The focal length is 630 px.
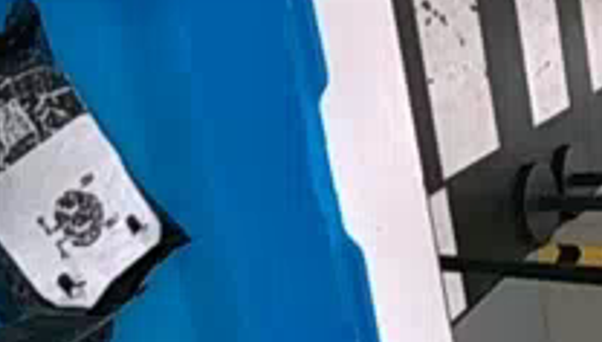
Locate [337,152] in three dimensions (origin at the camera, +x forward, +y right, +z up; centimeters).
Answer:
(43.6, 2.6, 1.4)

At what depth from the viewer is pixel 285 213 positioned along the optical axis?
0.34 meters

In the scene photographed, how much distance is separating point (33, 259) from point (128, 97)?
0.12m

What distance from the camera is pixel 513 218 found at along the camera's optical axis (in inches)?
91.33

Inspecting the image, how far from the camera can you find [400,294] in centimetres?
48.4

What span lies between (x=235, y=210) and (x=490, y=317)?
199.0 centimetres

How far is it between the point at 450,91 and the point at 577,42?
1.23 m

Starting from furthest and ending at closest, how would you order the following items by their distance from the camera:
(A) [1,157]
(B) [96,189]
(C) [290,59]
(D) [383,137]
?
(D) [383,137] > (C) [290,59] > (B) [96,189] > (A) [1,157]

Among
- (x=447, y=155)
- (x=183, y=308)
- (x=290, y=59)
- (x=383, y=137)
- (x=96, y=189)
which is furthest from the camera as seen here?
(x=447, y=155)

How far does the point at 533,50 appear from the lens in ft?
8.14

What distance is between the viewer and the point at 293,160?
1.060 ft

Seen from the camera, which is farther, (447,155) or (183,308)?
(447,155)

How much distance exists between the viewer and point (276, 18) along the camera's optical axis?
11.99 inches

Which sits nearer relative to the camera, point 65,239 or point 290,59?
point 65,239

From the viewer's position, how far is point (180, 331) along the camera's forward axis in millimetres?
350

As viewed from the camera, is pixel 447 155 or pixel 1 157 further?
pixel 447 155

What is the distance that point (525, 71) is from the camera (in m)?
2.42

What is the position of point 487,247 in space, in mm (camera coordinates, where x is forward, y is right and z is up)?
(2165, 655, -267)

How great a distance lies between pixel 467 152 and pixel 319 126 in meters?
1.84

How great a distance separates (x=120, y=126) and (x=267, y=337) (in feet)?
0.48

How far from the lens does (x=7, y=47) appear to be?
239 mm

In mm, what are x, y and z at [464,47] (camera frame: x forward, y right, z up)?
(2077, 557, 419)

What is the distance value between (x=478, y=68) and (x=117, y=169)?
203.4cm
